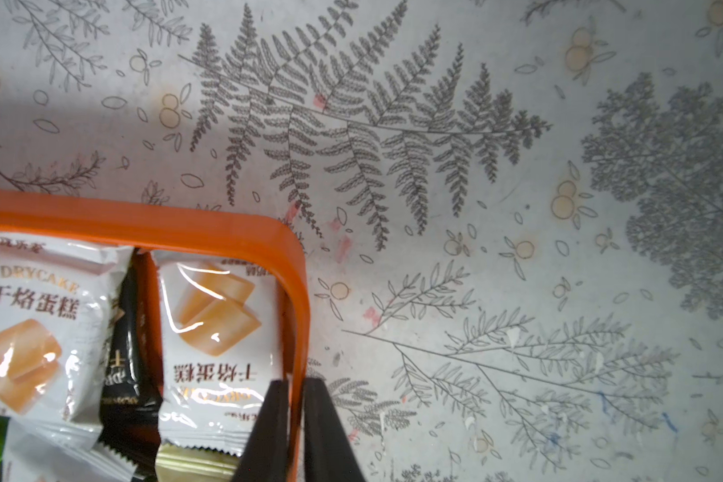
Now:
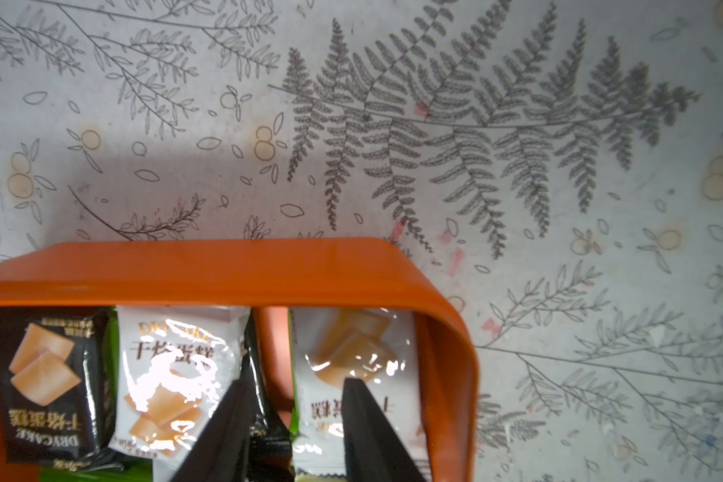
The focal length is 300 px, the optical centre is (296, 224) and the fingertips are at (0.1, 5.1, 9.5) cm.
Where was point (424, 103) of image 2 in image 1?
[322, 96]
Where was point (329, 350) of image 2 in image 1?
[195, 311]
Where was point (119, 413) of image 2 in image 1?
out of view
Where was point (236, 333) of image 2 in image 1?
[106, 288]
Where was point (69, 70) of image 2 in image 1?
out of view
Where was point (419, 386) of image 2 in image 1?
[283, 357]
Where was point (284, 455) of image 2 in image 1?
[153, 425]
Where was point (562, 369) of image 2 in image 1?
[433, 362]
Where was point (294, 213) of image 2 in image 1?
[194, 184]
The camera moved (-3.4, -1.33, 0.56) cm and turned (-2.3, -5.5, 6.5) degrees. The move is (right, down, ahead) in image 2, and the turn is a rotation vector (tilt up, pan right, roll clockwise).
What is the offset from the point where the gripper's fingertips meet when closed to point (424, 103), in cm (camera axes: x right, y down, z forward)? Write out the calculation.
Same point in image 1: (322, 96)
Lens distortion: small
Corrected for the turn = (322, 96) rotated by (2.3, 5.5, -6.5) degrees = (336, 76)
Shift in x = 336 - 424 = -88 px
Pixels from centre = 336 - 296 = 40 px
Depth = (focal length · move right - pixels from centre · move ahead) / shift = (300 · (-3.4) - 40 · 0.56) / (-88) = (-1020 - 22.4) / (-88) = -1042.4 / (-88) = 11.8 cm
Right of the camera ≈ 5.1 cm
Down from the camera ≈ -4.4 cm
From the fingertips = (right, down, depth) - fingertips = (5.1, -4.4, 11.8) - (0.1, 5.1, 9.5) = (5.0, -9.5, 2.3) cm
Between the fingers? no
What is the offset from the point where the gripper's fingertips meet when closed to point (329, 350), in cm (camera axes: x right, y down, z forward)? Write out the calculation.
Same point in image 1: (195, 311)
Lens distortion: small
Corrected for the turn = (195, 311) rotated by (2.3, 5.5, -6.5) degrees = (236, 305)
Shift in x = 236 - 329 = -93 px
Pixels from centre = 236 - 296 = -60 px
Depth = (focal length · move right - pixels from centre · move ahead) / shift = (300 · (-3.4) - (-60) · 0.56) / (-93) = (-1020 - (-33.6)) / (-93) = -986.4 / (-93) = 10.6 cm
Right of the camera ≈ 1.2 cm
Down from the camera ≈ 4.2 cm
From the fingertips = (right, down, depth) - fingertips = (1.2, 4.2, 10.6) - (0.1, 5.1, 9.5) = (1.1, -0.9, 1.1) cm
Between the fingers? maybe
